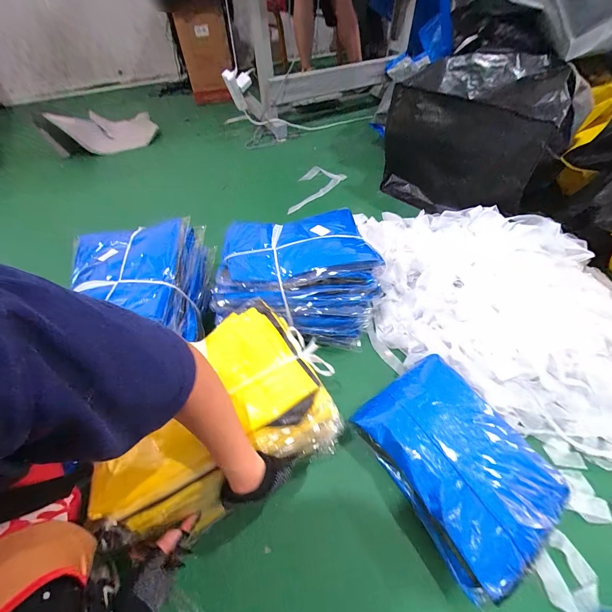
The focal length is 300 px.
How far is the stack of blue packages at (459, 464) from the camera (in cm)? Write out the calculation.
Edge pixels: (395, 378), (534, 561)
Actual size ≈ 41.9 cm
Size in the image = √((534 − 395)² + (561 − 378)²) = 230 px
Distance from the camera = focal length × actual size / size in the image = 300 × 41.9 / 230 = 54.7 cm
